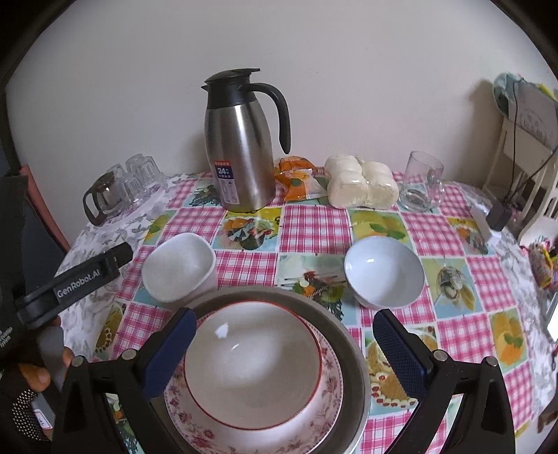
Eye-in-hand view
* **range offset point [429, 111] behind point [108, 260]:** 0.274 m
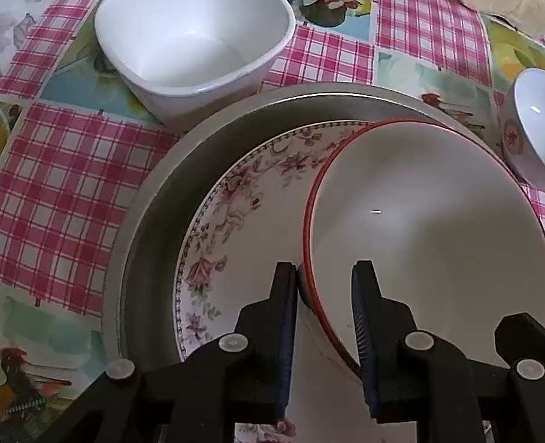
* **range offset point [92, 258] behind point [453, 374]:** 0.131 m
